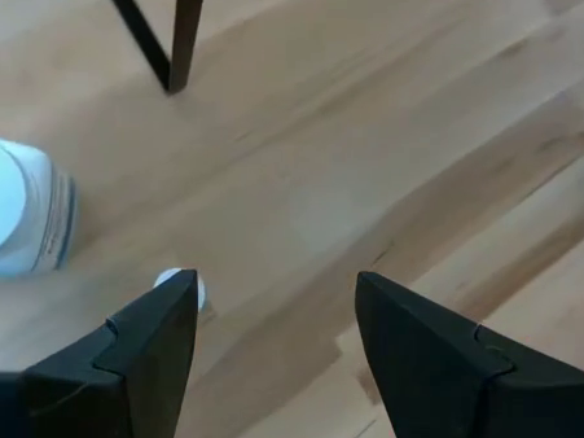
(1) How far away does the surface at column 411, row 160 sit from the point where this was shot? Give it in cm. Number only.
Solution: 26.0
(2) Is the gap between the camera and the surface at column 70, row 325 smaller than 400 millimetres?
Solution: yep
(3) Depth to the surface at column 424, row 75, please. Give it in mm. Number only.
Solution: 267
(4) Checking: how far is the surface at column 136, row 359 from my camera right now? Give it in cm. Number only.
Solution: 6.0
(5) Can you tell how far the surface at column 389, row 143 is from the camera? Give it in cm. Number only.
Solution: 25.6
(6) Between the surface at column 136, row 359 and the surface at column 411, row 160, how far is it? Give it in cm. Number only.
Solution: 22.8
